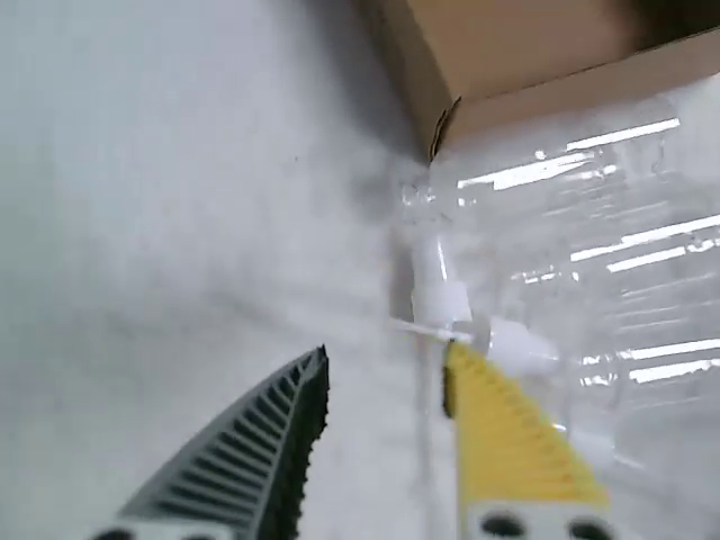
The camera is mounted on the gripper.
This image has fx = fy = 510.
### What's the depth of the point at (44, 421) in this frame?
About 19.4 centimetres from the camera.

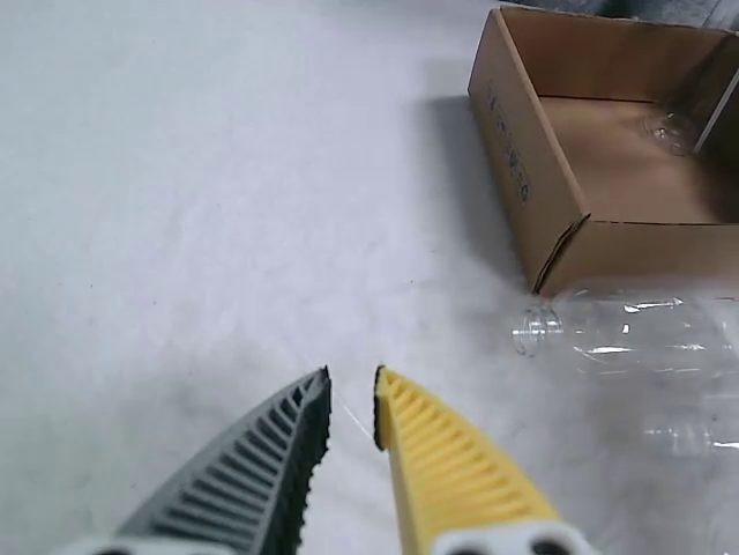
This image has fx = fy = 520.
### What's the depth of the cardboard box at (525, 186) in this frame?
About 24.3 centimetres from the camera.

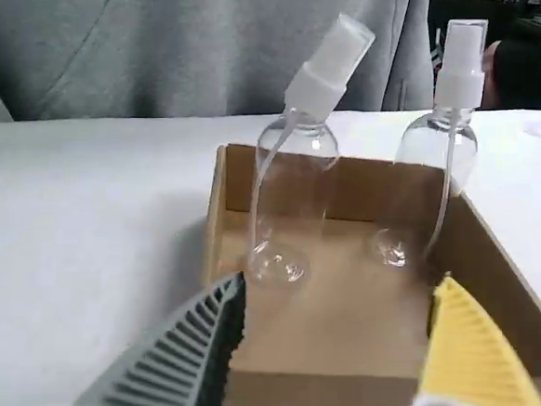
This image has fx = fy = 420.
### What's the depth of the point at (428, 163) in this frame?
About 21.0 centimetres from the camera.

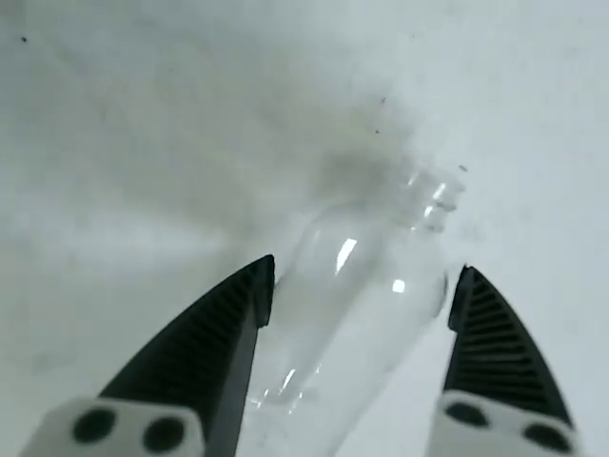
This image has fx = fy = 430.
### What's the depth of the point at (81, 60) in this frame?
About 12.1 centimetres from the camera.

